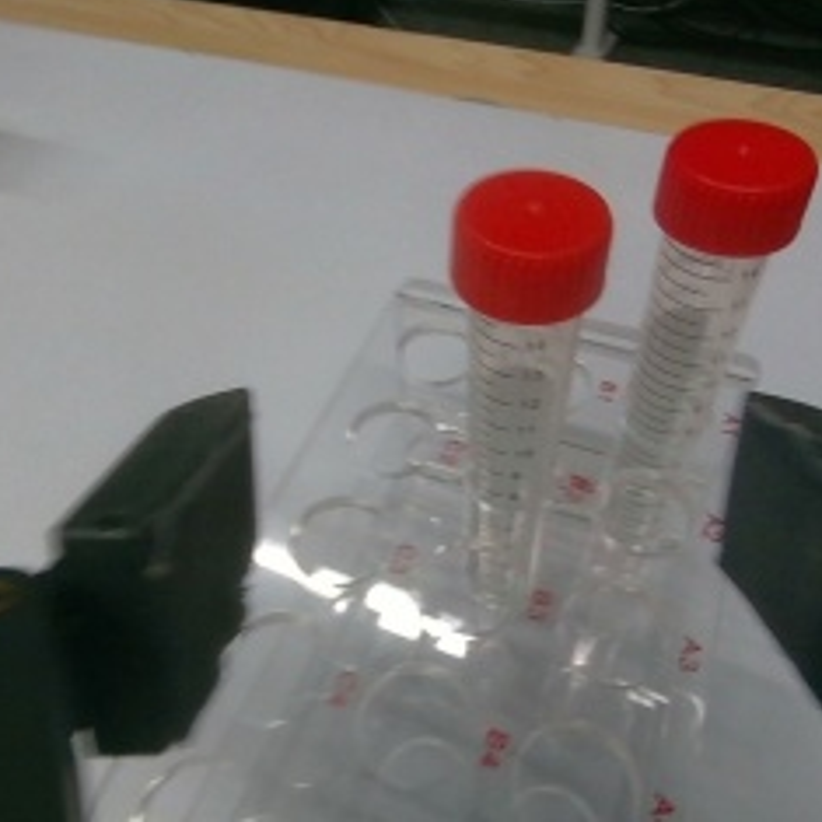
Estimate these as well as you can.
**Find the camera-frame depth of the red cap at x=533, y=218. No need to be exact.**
It's roughly 10cm from the lens.

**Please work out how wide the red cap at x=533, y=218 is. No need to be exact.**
I'd say 2cm.

